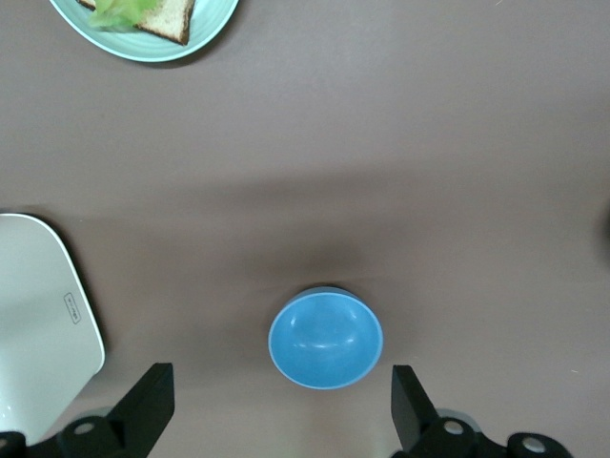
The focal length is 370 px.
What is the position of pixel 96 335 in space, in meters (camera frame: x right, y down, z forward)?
(-0.270, 0.131, 0.468)

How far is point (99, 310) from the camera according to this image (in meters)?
0.477

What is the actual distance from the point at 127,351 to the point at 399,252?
38.6 cm

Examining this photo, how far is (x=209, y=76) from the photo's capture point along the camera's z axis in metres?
0.384

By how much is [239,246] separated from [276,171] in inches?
4.06

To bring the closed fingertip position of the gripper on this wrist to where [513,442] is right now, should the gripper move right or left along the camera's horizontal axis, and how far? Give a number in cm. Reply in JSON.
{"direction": "right", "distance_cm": 6.5}

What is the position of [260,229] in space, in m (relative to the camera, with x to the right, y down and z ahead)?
(-0.056, -0.004, 0.441)

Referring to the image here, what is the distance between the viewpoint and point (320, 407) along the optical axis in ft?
1.753

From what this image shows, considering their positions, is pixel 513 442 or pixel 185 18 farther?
pixel 185 18

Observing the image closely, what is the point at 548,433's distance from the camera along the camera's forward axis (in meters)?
0.553

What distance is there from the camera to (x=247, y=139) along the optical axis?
40.5cm

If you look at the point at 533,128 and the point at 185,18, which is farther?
the point at 533,128

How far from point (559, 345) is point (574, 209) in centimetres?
19.5

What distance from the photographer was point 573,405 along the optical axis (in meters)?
0.536

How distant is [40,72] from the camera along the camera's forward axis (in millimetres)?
381

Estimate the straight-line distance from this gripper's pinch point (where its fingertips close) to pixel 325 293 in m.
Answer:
0.248

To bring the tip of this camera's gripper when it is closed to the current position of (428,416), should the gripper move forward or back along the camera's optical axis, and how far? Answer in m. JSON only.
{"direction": "back", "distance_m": 0.051}

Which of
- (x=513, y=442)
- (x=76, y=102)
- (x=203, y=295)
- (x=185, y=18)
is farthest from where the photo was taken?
(x=203, y=295)

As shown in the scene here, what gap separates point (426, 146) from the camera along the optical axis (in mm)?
409

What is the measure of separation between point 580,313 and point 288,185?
419 millimetres

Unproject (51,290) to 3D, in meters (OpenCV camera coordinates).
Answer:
(-0.280, 0.063, 0.400)

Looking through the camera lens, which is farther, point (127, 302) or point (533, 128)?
point (127, 302)

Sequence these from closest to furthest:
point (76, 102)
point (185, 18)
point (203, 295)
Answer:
point (185, 18) → point (76, 102) → point (203, 295)

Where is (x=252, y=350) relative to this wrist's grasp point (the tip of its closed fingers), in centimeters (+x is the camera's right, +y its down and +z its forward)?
(-6.5, 9.7, 33.5)

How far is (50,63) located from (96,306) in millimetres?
287

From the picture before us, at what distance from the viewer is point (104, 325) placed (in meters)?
0.485

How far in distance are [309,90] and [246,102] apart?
0.223ft
